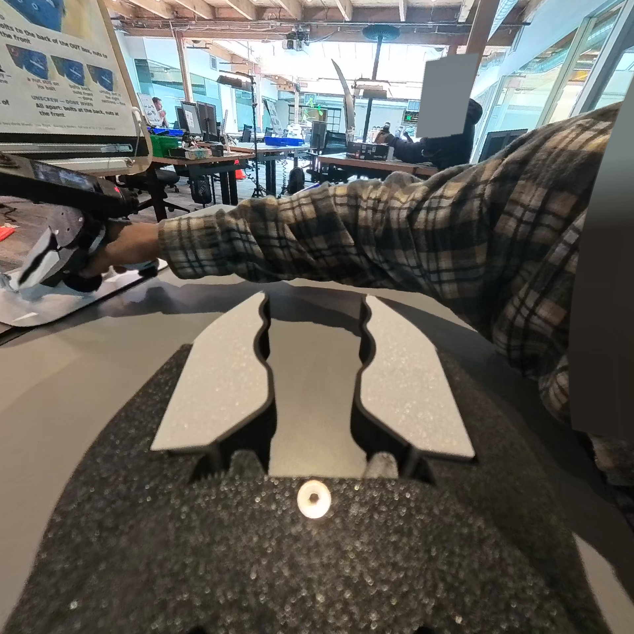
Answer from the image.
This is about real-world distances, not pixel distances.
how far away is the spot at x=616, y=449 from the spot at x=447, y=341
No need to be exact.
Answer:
18 centimeters
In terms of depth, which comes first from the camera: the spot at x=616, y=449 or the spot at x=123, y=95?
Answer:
the spot at x=616, y=449
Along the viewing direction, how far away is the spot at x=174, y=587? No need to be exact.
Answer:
4 centimeters
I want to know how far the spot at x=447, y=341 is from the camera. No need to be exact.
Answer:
35 centimeters
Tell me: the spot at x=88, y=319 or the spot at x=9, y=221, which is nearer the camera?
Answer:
the spot at x=88, y=319
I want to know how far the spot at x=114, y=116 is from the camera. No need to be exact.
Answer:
38 centimeters
